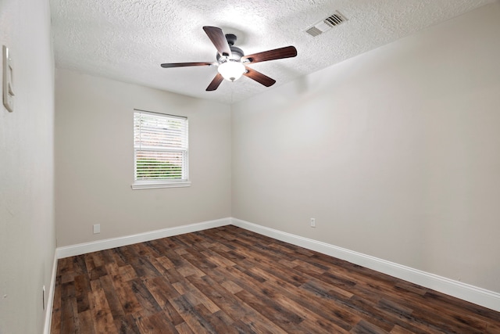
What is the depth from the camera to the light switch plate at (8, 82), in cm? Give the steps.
Edges: (8, 47), (9, 112)
Physical span parallel to the image plane ~ 16.1 cm
Span in the image = sqrt((9 - 8)**2 + (112 - 47)**2) = 65 px
Focal length ~ 230 px
Depth = focal length * physical span / span in the image = 230 * 16.1 / 65 = 57.0 cm
